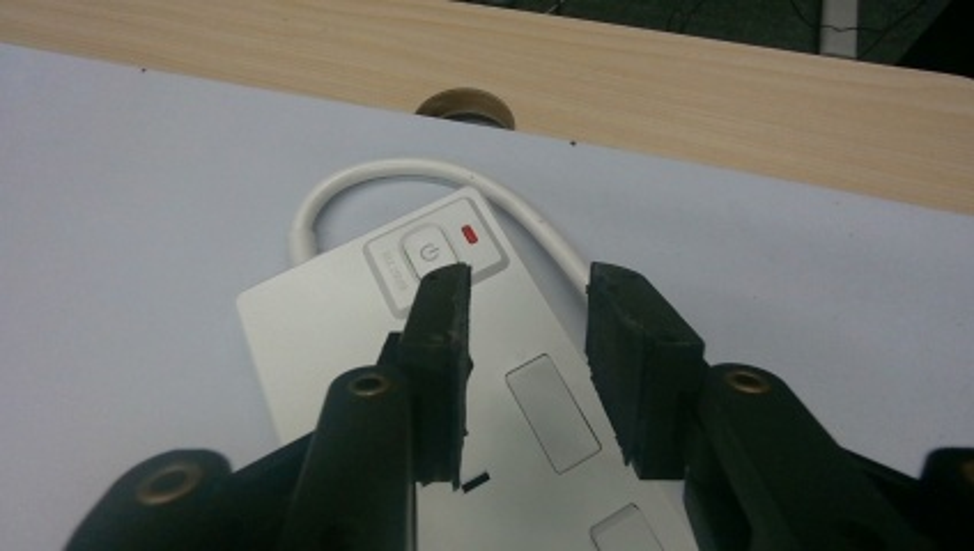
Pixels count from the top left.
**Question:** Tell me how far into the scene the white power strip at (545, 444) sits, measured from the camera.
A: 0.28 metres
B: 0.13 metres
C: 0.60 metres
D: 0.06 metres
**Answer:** B

